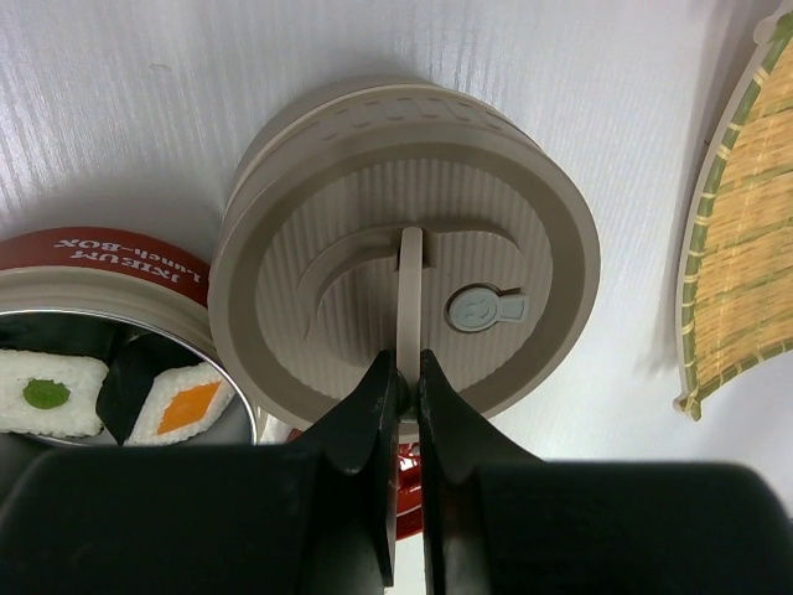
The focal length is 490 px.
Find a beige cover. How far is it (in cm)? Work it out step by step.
Pixel: (521, 236)
Opposite edges: (213, 260), (596, 240)
Size in the image = √((596 − 213)² + (260 − 240)²) = 384 px
Actual size ≈ 10.6 cm
Distance = focal length × actual size / size in the image = 490 × 10.6 / 384 = 13.5 cm
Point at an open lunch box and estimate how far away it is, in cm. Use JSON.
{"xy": [74, 283], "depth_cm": 13.4}
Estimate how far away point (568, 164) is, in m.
0.20
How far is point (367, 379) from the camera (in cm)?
11.5
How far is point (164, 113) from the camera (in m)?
0.16
